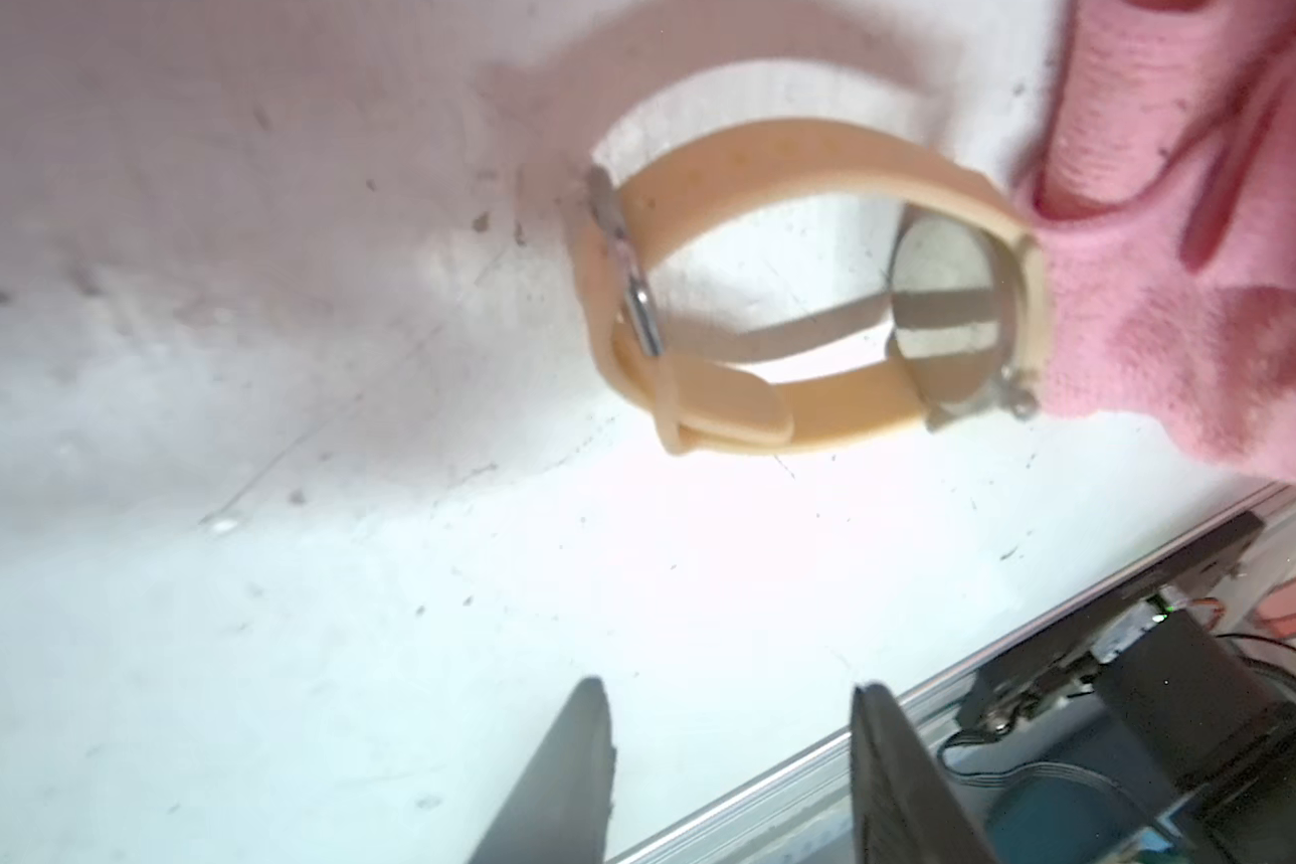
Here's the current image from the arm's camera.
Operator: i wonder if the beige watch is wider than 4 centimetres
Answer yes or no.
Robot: yes
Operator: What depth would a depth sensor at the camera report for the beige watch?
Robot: 10.6 centimetres
